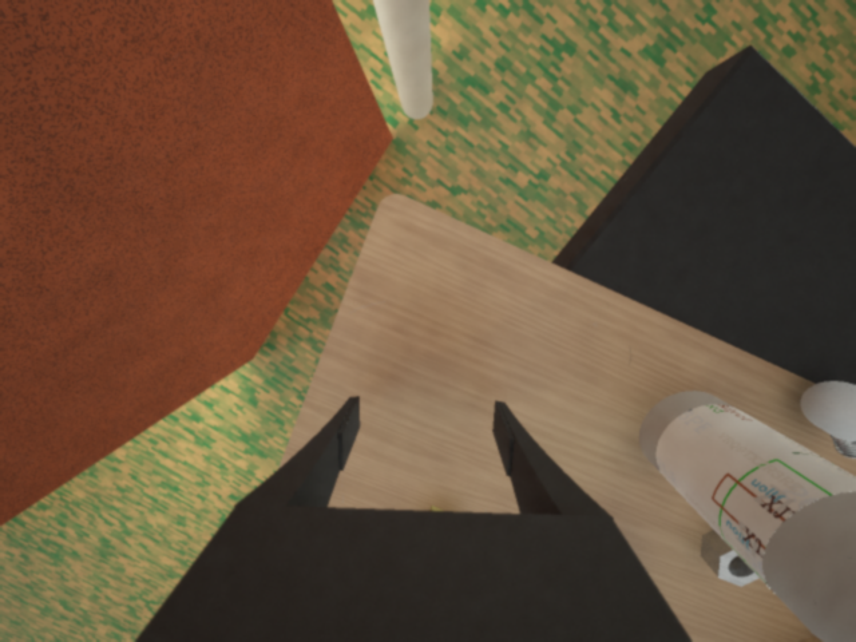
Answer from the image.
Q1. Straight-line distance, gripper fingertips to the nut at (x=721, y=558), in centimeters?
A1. 18.2 centimeters, roughly.

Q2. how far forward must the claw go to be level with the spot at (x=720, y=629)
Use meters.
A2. Roughly 0.014 meters.

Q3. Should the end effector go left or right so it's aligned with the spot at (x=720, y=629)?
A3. I'd say right.

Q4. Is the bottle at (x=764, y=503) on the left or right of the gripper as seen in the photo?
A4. The bottle at (x=764, y=503)? right.

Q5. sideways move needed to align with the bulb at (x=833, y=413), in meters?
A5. 0.188 meters to the right.

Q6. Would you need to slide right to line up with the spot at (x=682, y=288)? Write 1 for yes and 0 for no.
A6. 1

